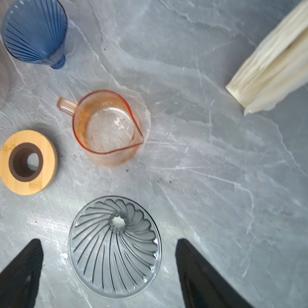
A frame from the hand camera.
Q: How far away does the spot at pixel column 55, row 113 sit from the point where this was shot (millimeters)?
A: Approx. 275mm
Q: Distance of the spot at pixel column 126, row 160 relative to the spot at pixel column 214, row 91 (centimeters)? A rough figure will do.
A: Approx. 18cm
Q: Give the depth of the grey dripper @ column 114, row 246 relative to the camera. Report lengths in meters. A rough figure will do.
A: Approx. 0.27m
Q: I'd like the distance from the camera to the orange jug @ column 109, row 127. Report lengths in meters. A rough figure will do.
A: Approx. 0.29m
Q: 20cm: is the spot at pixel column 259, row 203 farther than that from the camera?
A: Yes
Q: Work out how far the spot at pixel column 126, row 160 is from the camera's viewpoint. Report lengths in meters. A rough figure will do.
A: Approx. 0.28m
